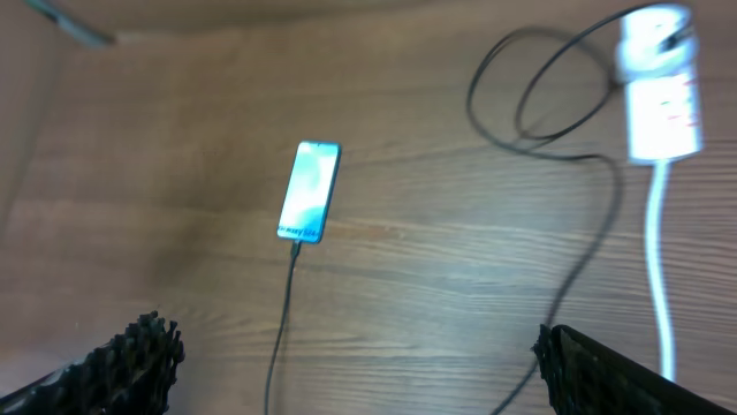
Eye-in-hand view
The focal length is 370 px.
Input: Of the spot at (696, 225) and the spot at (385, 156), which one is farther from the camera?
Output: The spot at (385, 156).
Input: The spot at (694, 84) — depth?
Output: 18.1 in.
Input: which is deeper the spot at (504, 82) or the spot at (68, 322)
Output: The spot at (68, 322).
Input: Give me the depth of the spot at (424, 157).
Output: 21.5 in.
